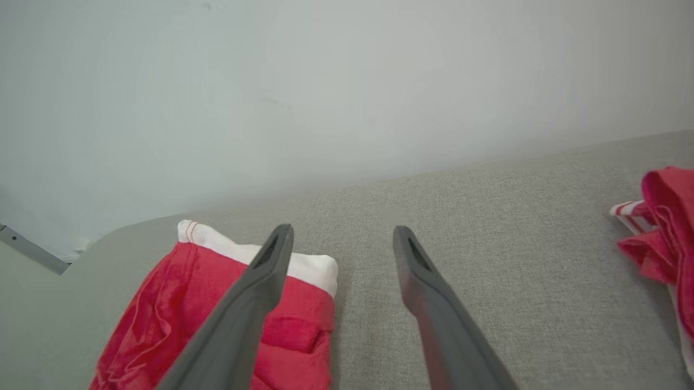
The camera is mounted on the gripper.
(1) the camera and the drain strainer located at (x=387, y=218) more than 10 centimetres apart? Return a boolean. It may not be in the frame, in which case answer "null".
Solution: null
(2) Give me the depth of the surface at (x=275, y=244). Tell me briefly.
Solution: The distance from the camera to the surface at (x=275, y=244) is 9.9 centimetres.
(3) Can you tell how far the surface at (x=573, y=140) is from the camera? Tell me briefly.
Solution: Looking through the camera, the surface at (x=573, y=140) is about 43.0 centimetres away.
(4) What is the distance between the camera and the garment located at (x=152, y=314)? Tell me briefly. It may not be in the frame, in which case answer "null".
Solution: Measured from the camera, the garment located at (x=152, y=314) is 20.3 centimetres away.
